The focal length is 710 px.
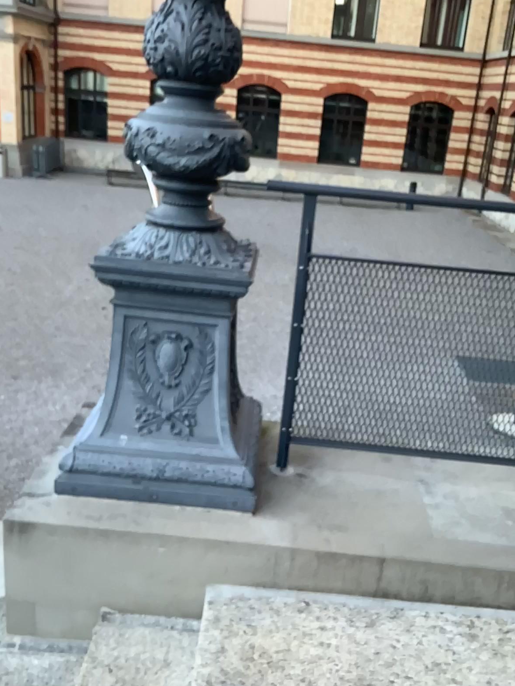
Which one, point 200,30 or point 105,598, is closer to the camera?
point 200,30

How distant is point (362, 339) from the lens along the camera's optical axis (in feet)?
7.69

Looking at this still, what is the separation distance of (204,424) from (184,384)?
145mm

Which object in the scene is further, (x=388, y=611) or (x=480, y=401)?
(x=480, y=401)

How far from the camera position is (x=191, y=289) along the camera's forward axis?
211 cm

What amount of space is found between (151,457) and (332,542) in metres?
0.62

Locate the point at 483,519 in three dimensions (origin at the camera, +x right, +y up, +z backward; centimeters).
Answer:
(76, -59, -234)

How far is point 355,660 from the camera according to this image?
1912 mm

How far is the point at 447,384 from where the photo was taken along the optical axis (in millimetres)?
2380

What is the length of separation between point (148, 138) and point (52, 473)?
1.11m

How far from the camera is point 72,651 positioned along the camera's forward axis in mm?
2222

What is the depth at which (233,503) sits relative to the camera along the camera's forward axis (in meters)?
2.24

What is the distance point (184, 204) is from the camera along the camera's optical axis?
7.02 ft

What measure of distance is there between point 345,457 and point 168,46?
4.94 ft

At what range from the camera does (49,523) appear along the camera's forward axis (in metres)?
2.14

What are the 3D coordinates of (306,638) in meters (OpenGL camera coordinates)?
(0.14, -0.83, -1.98)

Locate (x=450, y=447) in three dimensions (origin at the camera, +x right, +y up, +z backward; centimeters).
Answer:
(68, -37, -246)

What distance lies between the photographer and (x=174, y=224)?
7.10 feet

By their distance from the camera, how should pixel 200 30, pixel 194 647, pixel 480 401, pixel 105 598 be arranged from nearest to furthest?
pixel 200 30 < pixel 194 647 < pixel 105 598 < pixel 480 401

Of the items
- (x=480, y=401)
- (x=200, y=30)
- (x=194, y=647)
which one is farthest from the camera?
(x=480, y=401)

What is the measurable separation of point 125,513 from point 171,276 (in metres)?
0.74

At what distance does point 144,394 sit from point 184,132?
0.81m

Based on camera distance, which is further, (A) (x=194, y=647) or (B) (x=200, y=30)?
(A) (x=194, y=647)
